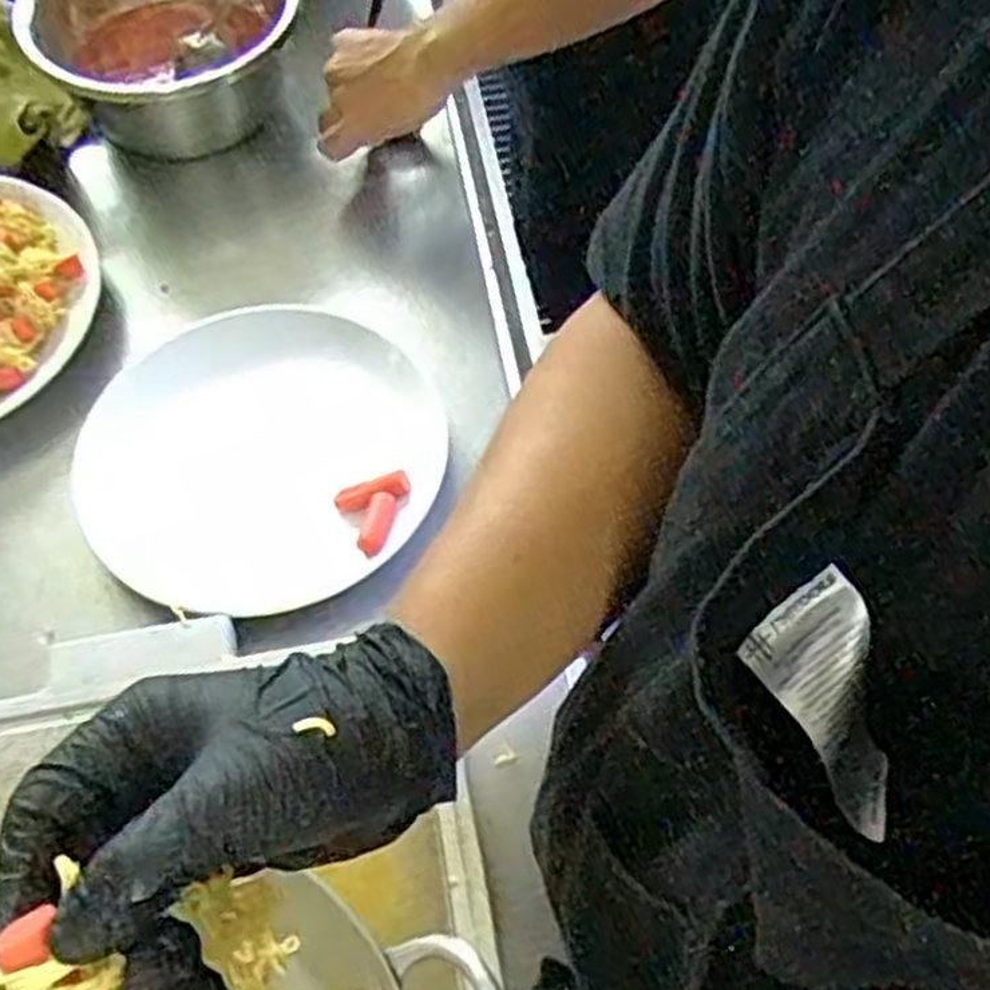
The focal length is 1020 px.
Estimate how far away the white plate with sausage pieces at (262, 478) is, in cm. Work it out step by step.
Opposite edges: (71, 457), (450, 457)
Actual span ≈ 24.4 cm
Span in pixels = 450 − 71 = 379 px
Depth = focal length × actual span ÷ span in pixels = 1020 × 24.4 ÷ 379 = 65.7 cm
